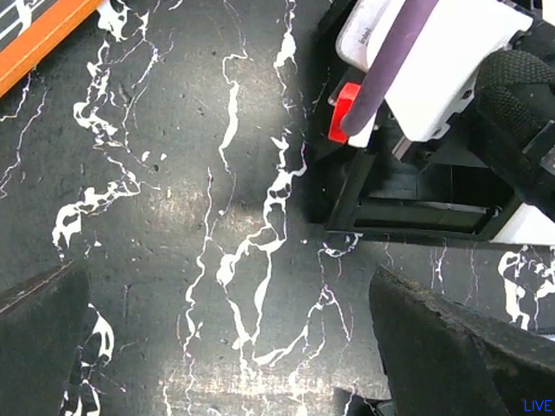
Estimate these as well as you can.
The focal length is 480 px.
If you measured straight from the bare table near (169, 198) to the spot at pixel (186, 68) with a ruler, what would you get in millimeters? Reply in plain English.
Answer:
Straight line: 92mm.
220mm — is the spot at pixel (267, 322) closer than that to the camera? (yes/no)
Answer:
No.
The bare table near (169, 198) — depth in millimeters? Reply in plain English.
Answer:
Its depth is about 310mm.
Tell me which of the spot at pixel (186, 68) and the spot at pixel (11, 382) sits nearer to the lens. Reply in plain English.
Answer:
That's the spot at pixel (11, 382).
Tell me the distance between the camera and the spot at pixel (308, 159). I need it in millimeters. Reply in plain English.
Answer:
It's 340mm away.
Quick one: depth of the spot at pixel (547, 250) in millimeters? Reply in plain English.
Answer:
It's 385mm away.
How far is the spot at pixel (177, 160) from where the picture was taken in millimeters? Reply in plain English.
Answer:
Somewhere near 314mm.
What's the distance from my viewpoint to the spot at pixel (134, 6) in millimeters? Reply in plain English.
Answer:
319mm from the camera.
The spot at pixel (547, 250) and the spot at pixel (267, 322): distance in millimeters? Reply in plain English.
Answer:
Around 229mm, point to point.
